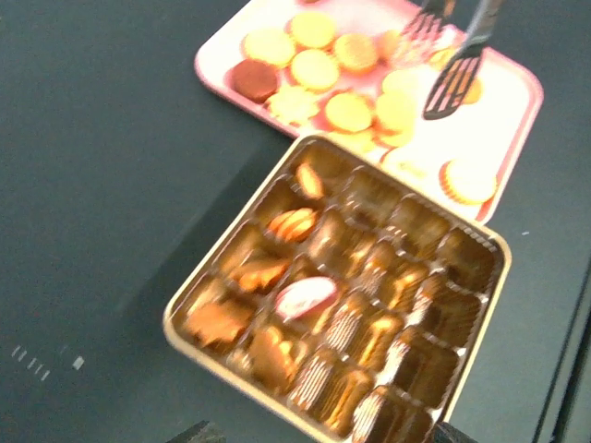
Give the range difference of pixel (71, 104) relative to pixel (259, 310). Use centimeters. Leave out the unit. -> 9.7
Is pixel (378, 74) nearer to the camera than pixel (424, 341), or the other way round? -> pixel (424, 341)
Find the distance between pixel (71, 104) and pixel (247, 286). Use centimeters. Leave out the unit. -> 23.1
Tell me how far into the scene pixel (247, 286) sits, measured from the camera. Use centimeters. Leave out the unit. -> 27.3
How far is it from pixel (378, 74) over to pixel (429, 202) in centimeters? Leave out the unit. -> 17.2
How far is pixel (334, 233) from where the picture was taken in centimeters? Leave out the unit. -> 31.0
If I'm looking through this camera, how far away is pixel (429, 202) in centimeters? Leave out the unit. -> 29.5
